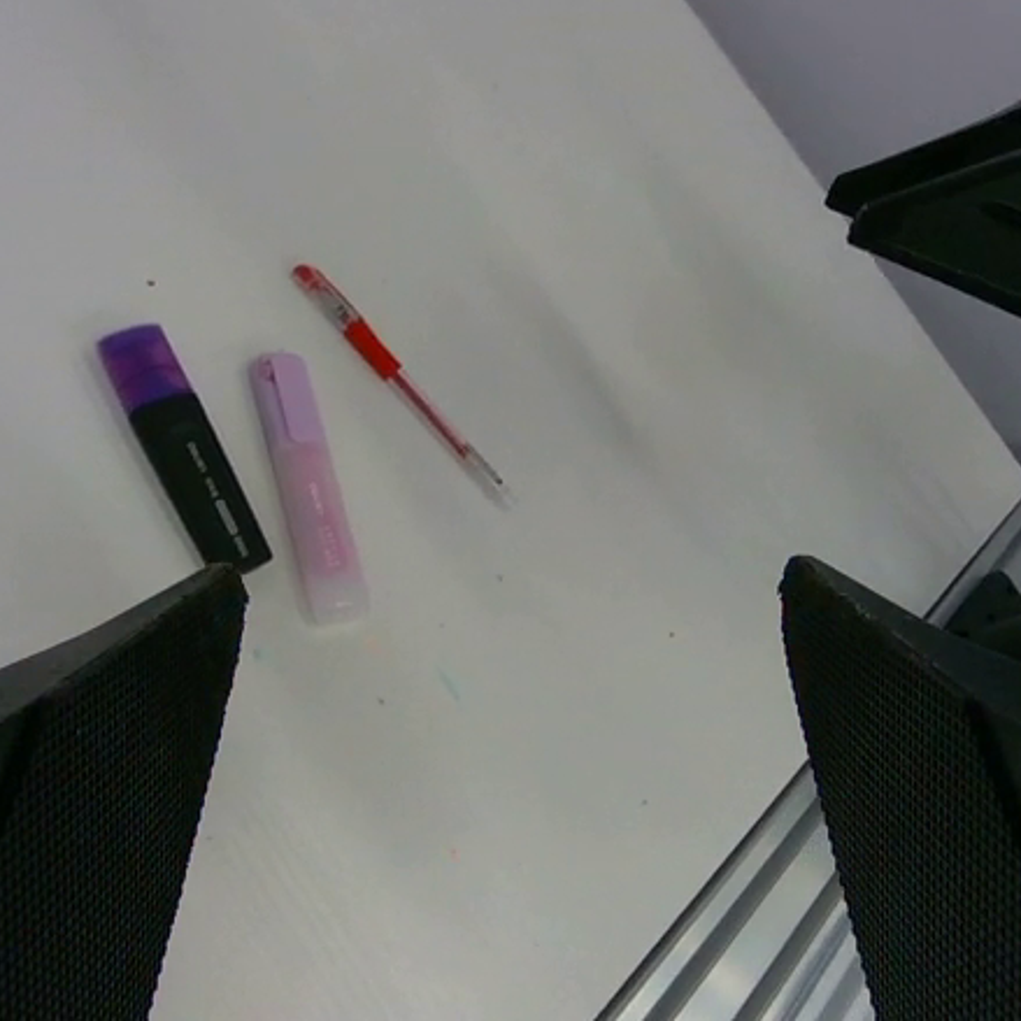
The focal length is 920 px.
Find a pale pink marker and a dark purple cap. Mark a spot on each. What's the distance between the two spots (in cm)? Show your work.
Pale pink marker: at (324, 545), depth ≈ 35.7 cm
Dark purple cap: at (138, 357), depth ≈ 34.7 cm
Gap across the image ≈ 10.0 cm
Depth gap = 35.7 - 34.7 = 1.0 cm
Straight-line distance = sqrt(gap across the image^2 + depth gap^2) = sqrt(10.0^2 + 1.0^2) = 10.0 cm
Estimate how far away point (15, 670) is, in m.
0.099
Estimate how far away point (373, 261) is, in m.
0.450
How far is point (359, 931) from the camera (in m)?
0.313
